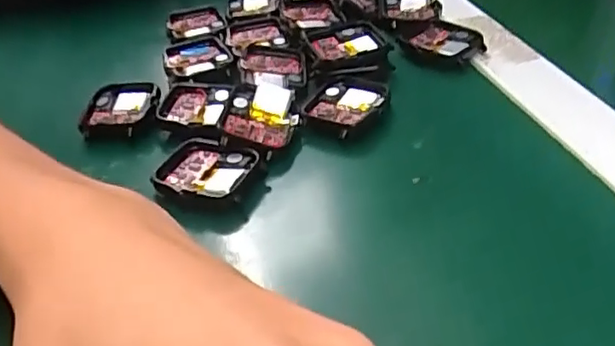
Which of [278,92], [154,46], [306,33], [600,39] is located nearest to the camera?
[278,92]

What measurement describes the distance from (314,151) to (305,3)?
0.14 m

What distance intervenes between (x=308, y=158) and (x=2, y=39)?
339mm

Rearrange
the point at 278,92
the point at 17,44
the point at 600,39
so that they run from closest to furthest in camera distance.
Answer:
the point at 278,92 → the point at 17,44 → the point at 600,39

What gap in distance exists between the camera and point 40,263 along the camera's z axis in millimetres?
166

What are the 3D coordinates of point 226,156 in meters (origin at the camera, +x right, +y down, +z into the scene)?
(-0.038, -0.008, 0.285)

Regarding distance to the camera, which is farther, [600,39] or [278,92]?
[600,39]

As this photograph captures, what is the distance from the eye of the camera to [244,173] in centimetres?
27.5

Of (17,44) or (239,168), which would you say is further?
(17,44)

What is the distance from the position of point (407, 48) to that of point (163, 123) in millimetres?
149

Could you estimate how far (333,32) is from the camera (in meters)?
0.35

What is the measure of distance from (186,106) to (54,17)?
0.21m

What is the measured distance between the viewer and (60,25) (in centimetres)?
47.7

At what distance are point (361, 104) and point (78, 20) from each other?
0.899ft

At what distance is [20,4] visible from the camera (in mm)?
472

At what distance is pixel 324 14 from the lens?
14.91 inches

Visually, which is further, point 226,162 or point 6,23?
point 6,23

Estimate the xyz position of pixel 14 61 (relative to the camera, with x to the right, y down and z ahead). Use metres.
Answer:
(-0.241, -0.092, 0.505)

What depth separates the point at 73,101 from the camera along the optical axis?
51.4 cm

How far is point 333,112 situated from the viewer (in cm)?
30.7

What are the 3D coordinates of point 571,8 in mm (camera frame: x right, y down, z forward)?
(374, -234, 837)

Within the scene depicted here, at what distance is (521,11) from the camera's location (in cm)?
79.7
